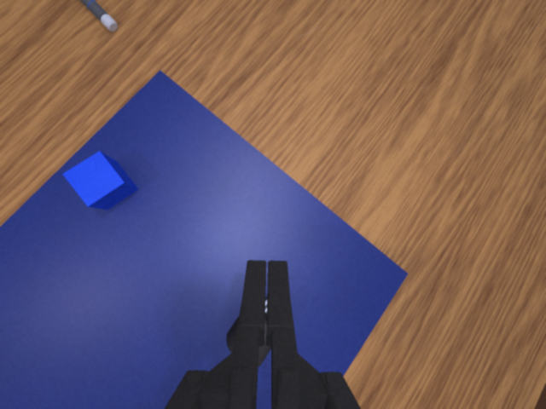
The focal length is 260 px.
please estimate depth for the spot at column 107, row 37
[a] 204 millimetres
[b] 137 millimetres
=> [a]
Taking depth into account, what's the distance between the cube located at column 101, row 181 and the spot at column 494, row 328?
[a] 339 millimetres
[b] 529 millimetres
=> [a]
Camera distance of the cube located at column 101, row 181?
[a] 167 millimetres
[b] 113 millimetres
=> [a]
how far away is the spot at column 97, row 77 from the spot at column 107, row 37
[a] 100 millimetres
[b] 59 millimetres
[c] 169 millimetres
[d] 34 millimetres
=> [d]
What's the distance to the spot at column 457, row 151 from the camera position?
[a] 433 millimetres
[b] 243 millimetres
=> [b]
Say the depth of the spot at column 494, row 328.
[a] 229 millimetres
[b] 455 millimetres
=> [a]
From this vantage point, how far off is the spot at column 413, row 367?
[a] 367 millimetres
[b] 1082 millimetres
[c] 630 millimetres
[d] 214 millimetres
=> [d]
